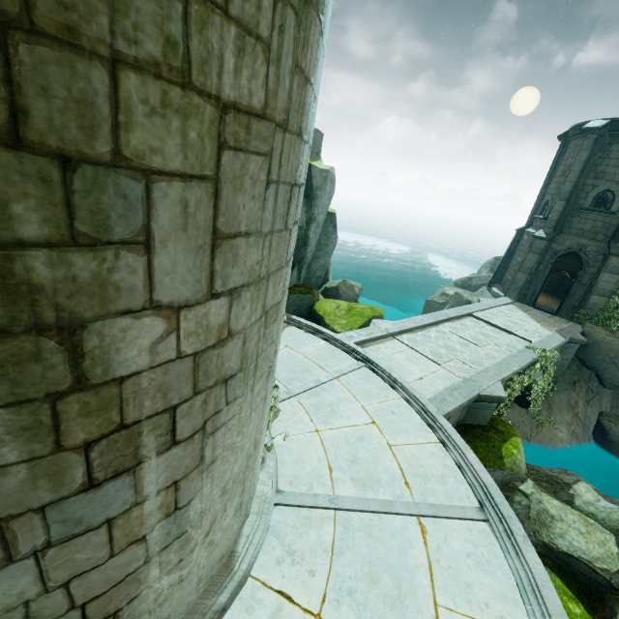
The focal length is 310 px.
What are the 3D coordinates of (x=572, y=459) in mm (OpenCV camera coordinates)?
(12693, 7270, 14961)

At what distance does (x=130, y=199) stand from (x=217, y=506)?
3.11 metres

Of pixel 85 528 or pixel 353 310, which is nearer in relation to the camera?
pixel 85 528

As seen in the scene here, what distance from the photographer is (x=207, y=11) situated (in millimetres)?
1419

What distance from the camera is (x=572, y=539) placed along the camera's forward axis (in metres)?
7.55

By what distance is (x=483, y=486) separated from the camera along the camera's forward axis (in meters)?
5.81

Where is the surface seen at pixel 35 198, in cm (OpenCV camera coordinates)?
(-110, -44, 124)

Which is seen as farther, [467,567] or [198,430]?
[467,567]

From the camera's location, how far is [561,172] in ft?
58.5

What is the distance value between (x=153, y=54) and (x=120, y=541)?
307cm

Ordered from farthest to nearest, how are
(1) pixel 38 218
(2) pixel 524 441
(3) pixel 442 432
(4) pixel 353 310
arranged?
(2) pixel 524 441 > (4) pixel 353 310 > (3) pixel 442 432 > (1) pixel 38 218

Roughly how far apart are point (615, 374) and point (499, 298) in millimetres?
6229

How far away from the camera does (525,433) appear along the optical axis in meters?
15.1

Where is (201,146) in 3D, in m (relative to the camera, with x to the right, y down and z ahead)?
(-0.57, -0.86, 1.64)

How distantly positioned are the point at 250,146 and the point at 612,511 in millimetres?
14424

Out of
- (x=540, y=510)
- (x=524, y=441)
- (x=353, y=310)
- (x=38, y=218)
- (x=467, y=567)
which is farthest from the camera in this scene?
(x=524, y=441)

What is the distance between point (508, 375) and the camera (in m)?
9.91

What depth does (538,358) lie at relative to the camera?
11656 mm

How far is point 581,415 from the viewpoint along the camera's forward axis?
15.9 meters

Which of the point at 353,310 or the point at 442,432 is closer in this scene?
the point at 442,432

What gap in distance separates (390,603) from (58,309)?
5.12 meters

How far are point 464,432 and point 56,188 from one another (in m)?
10.2

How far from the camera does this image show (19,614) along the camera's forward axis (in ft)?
6.70
